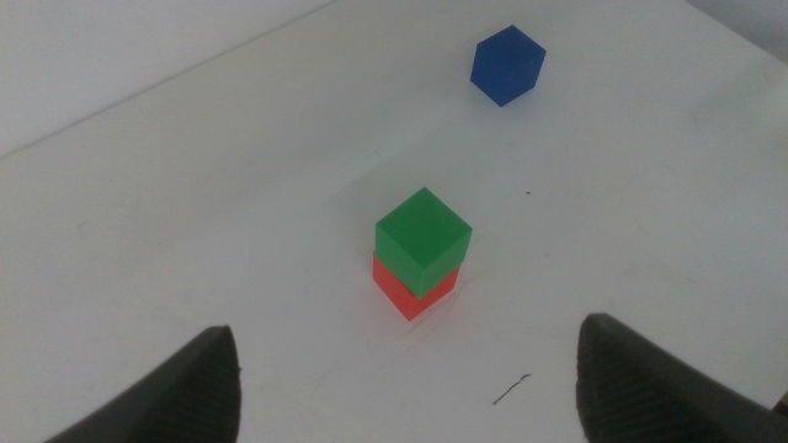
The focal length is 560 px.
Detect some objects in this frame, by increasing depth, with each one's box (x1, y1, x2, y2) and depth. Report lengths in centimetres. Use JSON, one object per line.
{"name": "green cube", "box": [376, 187, 472, 298], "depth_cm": 38.4}
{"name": "red cube", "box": [373, 255, 459, 321], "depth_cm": 45.0}
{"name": "blue cube", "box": [470, 26, 547, 107], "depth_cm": 57.2}

